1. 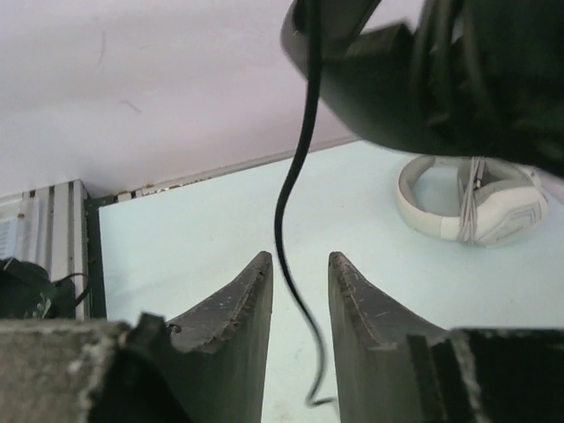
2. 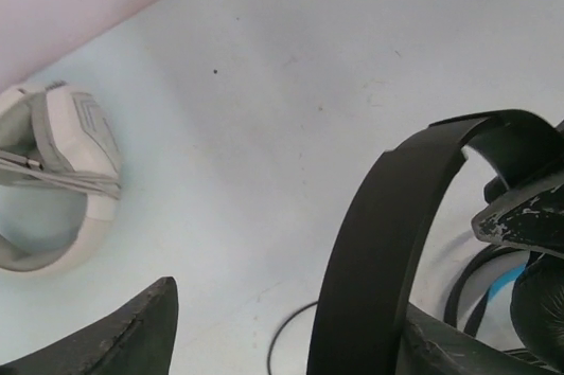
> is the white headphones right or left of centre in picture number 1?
right
